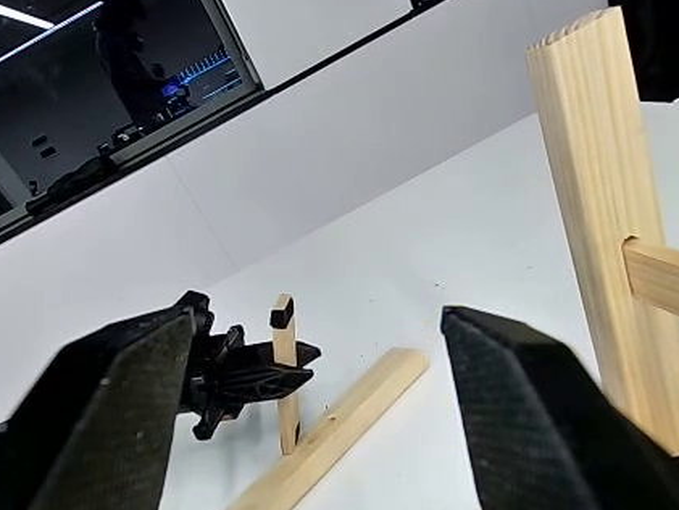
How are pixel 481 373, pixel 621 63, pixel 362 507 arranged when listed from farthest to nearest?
pixel 362 507
pixel 621 63
pixel 481 373

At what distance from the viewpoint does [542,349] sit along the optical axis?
0.245 feet

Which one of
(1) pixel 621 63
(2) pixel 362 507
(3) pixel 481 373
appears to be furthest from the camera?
(2) pixel 362 507

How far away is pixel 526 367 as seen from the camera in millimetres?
71

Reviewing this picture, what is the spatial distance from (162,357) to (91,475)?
2.7 cm

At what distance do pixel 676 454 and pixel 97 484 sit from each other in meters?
0.274

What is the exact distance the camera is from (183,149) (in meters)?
1.378

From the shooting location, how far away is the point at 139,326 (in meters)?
0.083

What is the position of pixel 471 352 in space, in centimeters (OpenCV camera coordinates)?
(2.4, 1.8, 9.0)

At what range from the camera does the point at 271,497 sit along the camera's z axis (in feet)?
1.154

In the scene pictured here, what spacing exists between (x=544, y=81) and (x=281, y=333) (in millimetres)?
229

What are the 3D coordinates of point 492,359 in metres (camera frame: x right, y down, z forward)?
(0.025, 0.017, 0.080)

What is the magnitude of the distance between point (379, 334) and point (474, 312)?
0.406 m

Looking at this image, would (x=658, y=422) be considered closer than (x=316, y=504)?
Yes

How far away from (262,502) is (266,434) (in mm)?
88

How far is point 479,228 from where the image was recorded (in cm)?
60.6

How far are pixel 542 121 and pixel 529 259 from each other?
305 mm

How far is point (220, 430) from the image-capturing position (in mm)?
475

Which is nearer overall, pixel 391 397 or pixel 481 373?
pixel 481 373

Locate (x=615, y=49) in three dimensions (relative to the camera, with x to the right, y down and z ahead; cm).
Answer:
(10.9, -8.1, 20.3)

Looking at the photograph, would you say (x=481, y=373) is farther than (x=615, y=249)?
No

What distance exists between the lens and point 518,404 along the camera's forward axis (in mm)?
70

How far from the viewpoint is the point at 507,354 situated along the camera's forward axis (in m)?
0.075
